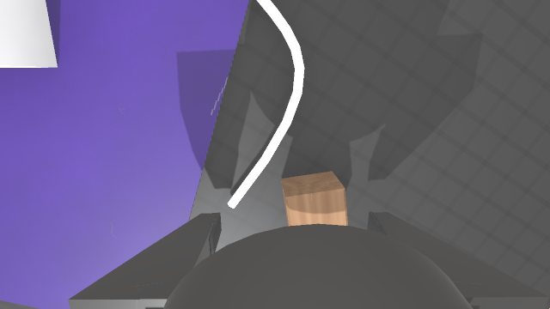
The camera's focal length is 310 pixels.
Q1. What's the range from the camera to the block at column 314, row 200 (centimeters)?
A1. Looks like 13.9 cm.

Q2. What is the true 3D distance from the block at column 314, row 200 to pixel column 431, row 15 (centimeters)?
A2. About 10.5 cm, straight-line.

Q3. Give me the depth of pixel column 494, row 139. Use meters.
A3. It's 0.165 m away.

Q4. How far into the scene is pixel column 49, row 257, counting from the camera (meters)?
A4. Depth: 0.167 m.

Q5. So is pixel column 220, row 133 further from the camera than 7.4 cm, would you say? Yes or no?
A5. Yes

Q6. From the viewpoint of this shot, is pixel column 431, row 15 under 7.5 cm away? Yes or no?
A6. No

